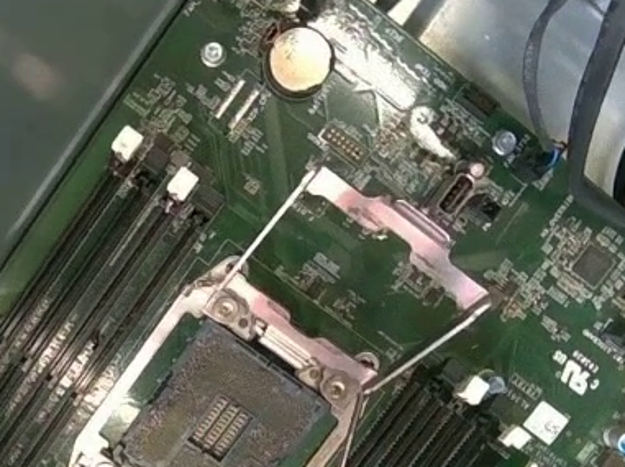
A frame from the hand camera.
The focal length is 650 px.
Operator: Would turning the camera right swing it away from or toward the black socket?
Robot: away from
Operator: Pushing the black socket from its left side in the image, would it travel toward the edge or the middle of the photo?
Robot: the middle
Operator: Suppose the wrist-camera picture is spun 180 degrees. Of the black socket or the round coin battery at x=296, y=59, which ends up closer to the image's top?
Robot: the black socket
